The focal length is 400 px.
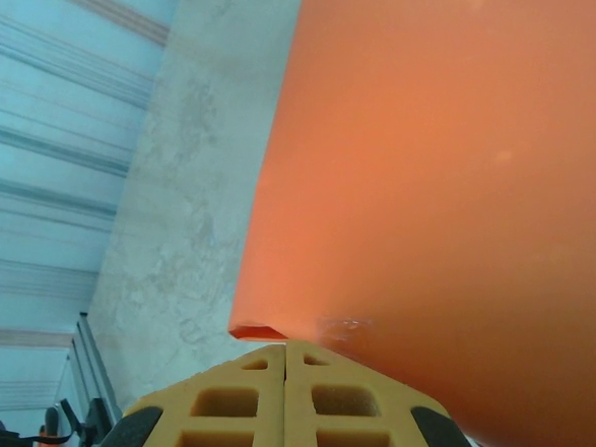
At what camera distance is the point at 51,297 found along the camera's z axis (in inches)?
24.53

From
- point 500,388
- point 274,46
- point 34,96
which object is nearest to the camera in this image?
point 500,388

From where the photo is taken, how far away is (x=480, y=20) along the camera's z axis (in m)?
0.10

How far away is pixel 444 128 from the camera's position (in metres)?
0.10

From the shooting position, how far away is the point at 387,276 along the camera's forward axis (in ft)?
0.35

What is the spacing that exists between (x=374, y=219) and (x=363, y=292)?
0.066ft

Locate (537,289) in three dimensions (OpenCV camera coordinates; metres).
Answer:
(0.049, 0.013, 0.083)

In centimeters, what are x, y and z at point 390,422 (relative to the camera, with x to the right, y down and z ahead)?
(1.4, 3.0, 6.1)

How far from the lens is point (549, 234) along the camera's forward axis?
3.29 inches

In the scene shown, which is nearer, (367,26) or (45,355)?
(367,26)

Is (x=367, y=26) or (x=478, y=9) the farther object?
(x=367, y=26)

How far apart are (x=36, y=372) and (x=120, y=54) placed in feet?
1.73

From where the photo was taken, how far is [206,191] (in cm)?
36.6

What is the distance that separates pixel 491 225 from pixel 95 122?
2.107ft

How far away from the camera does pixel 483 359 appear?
0.09 metres

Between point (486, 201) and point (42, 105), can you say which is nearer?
point (486, 201)

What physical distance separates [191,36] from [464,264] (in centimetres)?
50.9

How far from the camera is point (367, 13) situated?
0.13 metres

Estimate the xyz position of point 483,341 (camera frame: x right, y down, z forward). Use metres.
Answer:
(0.041, 0.026, 0.089)

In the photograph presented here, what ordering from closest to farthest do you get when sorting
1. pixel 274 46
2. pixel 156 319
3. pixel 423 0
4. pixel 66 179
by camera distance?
pixel 423 0, pixel 274 46, pixel 156 319, pixel 66 179

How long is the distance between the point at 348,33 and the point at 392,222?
72 mm

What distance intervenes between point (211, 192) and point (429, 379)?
290 millimetres

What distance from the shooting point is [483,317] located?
3.53 inches
